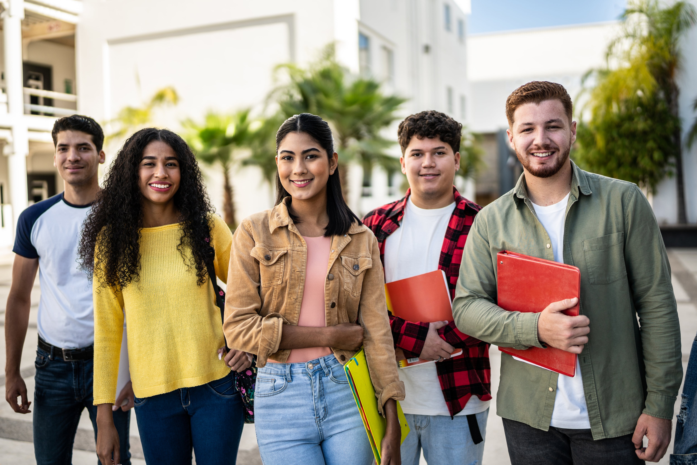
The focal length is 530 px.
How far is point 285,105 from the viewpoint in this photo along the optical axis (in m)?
13.3

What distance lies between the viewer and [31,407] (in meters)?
4.48

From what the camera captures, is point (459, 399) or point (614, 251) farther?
point (459, 399)

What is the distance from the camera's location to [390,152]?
1845 cm

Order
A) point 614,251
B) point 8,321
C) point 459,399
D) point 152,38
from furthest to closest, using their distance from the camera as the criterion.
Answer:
1. point 152,38
2. point 8,321
3. point 459,399
4. point 614,251

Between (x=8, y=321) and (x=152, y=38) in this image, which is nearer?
(x=8, y=321)

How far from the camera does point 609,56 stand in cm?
1421

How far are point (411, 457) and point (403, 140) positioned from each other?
1405mm

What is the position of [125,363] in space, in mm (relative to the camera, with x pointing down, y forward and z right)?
(543, 2203, -922)

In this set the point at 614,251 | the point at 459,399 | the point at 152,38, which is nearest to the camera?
the point at 614,251

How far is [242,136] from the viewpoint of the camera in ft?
47.1

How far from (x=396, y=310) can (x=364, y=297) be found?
0.36 metres

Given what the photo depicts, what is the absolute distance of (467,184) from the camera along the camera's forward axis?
86.2ft

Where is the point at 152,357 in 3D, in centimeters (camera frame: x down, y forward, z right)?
(49, 211, -77)

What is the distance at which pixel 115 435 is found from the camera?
6.68ft

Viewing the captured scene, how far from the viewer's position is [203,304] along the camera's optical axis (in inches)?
86.3

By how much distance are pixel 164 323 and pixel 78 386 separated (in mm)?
730

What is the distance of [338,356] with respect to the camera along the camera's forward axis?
190cm

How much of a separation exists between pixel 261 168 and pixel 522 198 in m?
12.8

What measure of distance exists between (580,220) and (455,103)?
24.5 meters

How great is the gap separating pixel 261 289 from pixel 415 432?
97cm

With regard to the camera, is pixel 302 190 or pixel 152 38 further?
pixel 152 38

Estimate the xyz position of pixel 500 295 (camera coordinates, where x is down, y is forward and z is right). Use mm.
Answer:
(234, 1974, 562)
